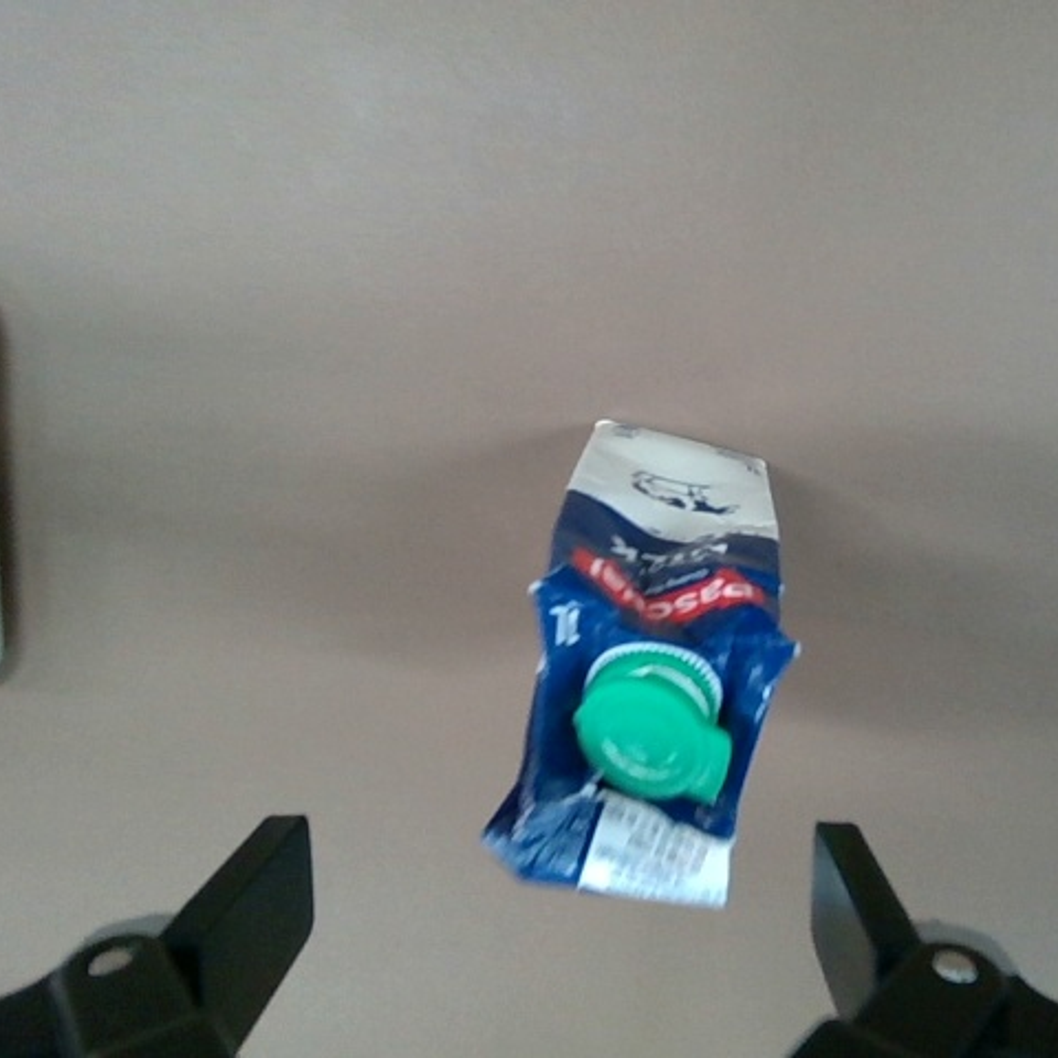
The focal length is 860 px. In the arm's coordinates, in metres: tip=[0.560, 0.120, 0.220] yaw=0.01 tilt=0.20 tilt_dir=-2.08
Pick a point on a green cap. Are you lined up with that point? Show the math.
Green cap: at (649, 715)
Going straight down, the gripper lands at: (591, 755)
Offset right in the image ~ 0.013 m
Offset up in the image ~ 0.012 m
Image right, in the arm's axes = (cos(yaw), sin(yaw)) = (cos(0.01), sin(0.01)) = (1.000, 0.010)
Image up, in the arm's axes = (-sin(yaw), cos(yaw)) = (-0.010, 1.000)
Move = offset right * image right + offset up * image up = 0.013 * (1.000, 0.010) + 0.012 * (-0.010, 1.000) = (0.013, 0.012) m
New position = tip + move = (0.560, 0.120) + (0.013, 0.012) = (0.573, 0.132) m
Distance to move = sqrt(0.013**2 + 0.012**2) = 0.018 m
Lined up (within 0.02 m)? 0.018 < 0.02, so yes
